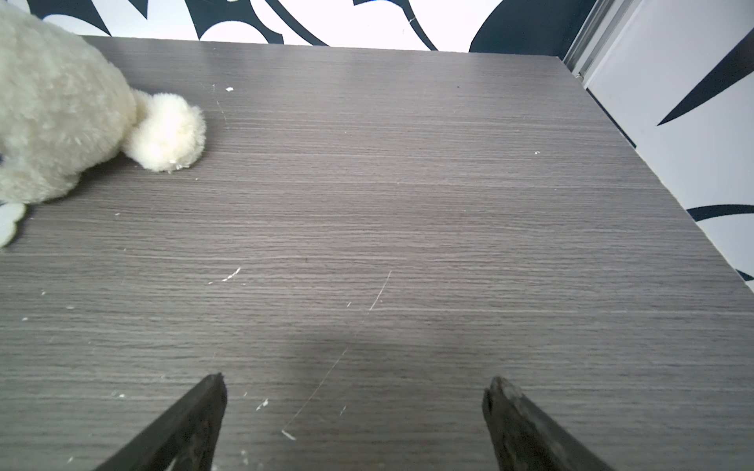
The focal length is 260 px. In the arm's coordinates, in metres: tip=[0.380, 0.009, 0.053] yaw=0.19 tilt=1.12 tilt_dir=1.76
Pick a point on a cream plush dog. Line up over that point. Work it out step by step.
Cream plush dog: pixel (61, 114)
Where the gripper would land: (364, 405)
Gap right in the image ≈ -0.171 m
Gap up in the image ≈ 0.122 m
Image right, in the arm's axes = (cos(yaw), sin(yaw)) = (cos(0.19), sin(0.19)) = (0.982, 0.189)
Image up, in the arm's axes = (-sin(yaw), cos(yaw)) = (-0.189, 0.982)
Move = gap right * image right + gap up * image up = -0.171 * (0.982, 0.189) + 0.122 * (-0.189, 0.982) = (-0.191, 0.087) m
Goal = tip + move = (0.380, 0.009) + (-0.191, 0.087) = (0.189, 0.096) m
Distance to move = sqrt((-0.191)^2 + 0.087^2) = 0.210 m
Lined up to begin with (within 0.02 m)? 0.210 >= 0.02, so no
